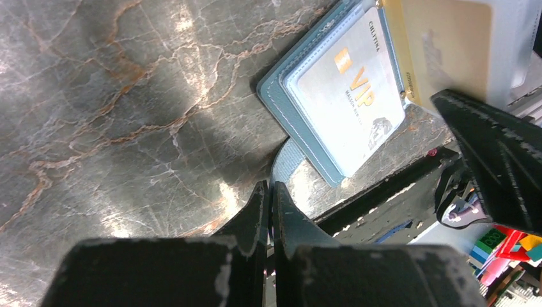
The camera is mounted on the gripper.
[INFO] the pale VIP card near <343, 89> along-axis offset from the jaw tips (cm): 3.9
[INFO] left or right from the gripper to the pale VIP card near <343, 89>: right
